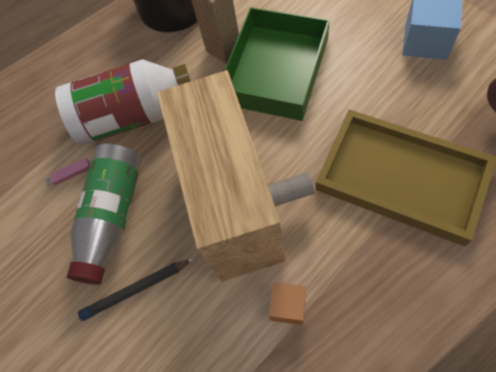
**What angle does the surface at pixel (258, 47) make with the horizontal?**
0°

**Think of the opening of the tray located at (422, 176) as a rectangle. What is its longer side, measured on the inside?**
13 centimetres

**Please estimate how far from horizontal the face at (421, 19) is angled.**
1°

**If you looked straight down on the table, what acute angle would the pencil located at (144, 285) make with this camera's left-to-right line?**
26°

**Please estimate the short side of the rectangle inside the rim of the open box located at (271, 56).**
9 centimetres

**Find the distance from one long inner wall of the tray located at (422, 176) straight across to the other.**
7 centimetres

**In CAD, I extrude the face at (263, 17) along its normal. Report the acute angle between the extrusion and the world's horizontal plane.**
0°

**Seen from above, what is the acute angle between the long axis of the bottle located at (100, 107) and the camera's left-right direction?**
17°

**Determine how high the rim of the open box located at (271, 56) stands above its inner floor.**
3 centimetres

